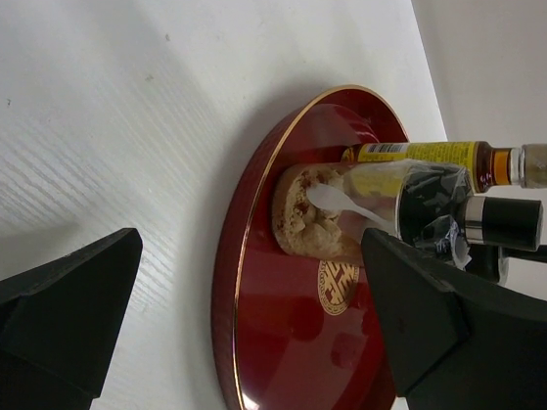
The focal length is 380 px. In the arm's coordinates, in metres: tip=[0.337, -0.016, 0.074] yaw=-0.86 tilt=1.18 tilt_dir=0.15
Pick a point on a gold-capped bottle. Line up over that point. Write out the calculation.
Gold-capped bottle: at (539, 164)
Going straight down, the gripper lands at: (156, 229)
Error right in the picture: about 0.177 m
Error up in the picture: about 0.035 m
Picture right, in the arm's axes = (cos(yaw), sin(yaw)) = (cos(-0.86), sin(-0.86)) = (0.652, -0.758)
Picture up, in the arm's axes = (-sin(yaw), cos(yaw)) = (0.758, 0.652)
Move = error right * picture right + error up * picture up = 0.177 * (0.652, -0.758) + 0.035 * (0.758, 0.652) = (0.142, -0.111) m
New position = tip + move = (0.337, -0.016) + (0.142, -0.111) = (0.479, -0.127) m
Length of the move = sqrt(0.142^2 + (-0.111)^2) = 0.180 m
Lined up to begin with (within 0.02 m)? 0.180 >= 0.02, so no
